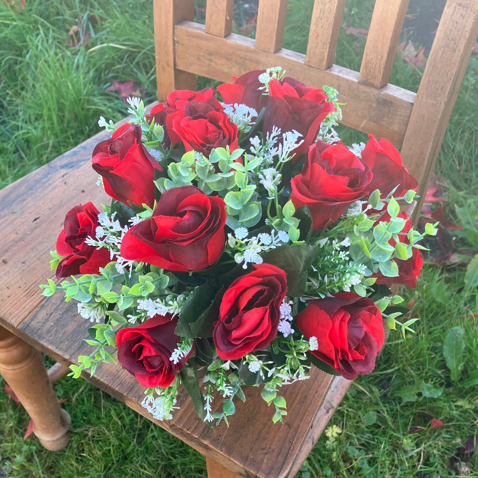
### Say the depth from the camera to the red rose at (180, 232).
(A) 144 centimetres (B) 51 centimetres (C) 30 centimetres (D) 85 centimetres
B

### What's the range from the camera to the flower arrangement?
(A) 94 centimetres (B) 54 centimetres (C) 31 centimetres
B

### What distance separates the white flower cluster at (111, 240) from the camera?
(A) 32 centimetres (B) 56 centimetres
B

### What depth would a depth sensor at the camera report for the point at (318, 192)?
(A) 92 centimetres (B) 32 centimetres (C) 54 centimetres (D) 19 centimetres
C

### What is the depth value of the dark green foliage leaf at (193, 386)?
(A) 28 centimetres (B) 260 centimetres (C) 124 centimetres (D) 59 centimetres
D

